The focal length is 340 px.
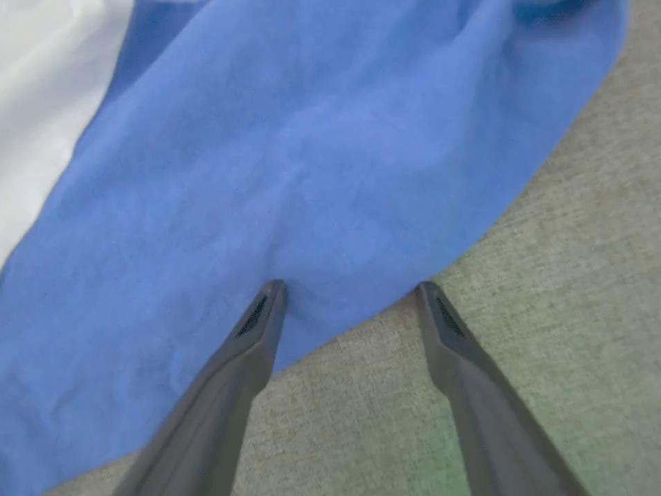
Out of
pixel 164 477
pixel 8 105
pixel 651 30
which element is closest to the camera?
pixel 164 477

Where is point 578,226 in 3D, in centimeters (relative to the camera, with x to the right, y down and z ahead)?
(7.2, -0.6, 9.3)

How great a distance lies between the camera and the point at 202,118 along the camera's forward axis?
11.1cm

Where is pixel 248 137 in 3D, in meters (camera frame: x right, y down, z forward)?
(-0.026, -0.035, 0.110)

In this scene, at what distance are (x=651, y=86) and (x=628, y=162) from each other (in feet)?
0.09

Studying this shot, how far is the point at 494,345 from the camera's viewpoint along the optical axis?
0.309 feet

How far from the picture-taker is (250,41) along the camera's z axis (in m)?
0.11

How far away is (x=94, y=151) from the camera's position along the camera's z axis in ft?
0.38

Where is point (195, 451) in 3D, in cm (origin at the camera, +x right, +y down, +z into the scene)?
(-2.4, 3.6, 6.0)

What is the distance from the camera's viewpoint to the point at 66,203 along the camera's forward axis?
0.376ft

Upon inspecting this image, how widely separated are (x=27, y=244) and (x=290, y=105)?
99mm

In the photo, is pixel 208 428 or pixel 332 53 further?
pixel 332 53

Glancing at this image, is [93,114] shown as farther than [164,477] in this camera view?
Yes

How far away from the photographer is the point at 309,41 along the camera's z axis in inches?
4.18

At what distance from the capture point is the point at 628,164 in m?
0.09

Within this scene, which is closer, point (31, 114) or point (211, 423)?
point (211, 423)

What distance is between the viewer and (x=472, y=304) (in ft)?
0.32

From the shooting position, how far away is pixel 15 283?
0.12m

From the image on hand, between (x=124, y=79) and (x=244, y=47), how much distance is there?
0.04m

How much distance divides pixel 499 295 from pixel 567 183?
4.0 centimetres

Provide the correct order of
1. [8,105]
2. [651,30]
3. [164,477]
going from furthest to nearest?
[8,105]
[651,30]
[164,477]

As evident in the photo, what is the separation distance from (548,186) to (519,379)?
0.06 meters
